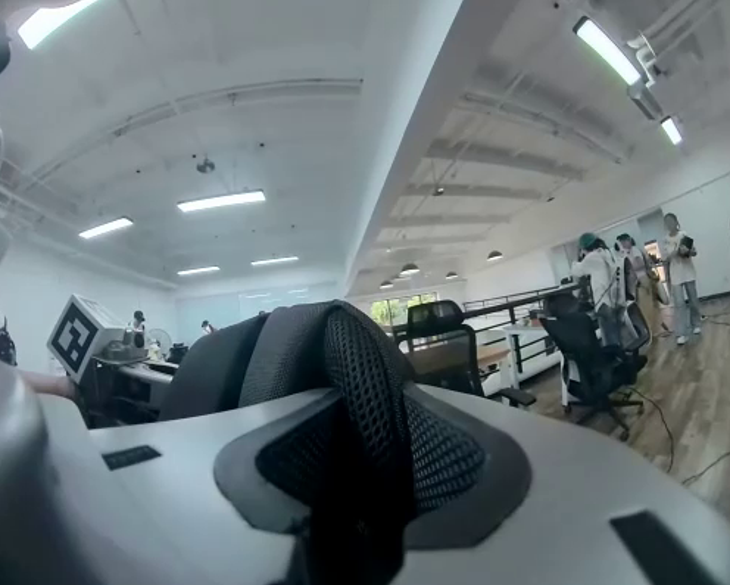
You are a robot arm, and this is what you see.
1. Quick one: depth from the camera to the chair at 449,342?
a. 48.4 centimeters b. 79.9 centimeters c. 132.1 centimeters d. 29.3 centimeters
c.
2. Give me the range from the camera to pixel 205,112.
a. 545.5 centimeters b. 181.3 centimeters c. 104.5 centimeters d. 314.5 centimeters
b.
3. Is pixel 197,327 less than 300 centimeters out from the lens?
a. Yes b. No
b.
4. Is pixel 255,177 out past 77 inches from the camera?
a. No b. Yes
b.
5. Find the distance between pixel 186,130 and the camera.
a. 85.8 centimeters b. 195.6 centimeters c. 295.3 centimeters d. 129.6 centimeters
b.
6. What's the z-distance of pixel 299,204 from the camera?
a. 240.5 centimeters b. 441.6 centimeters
b.
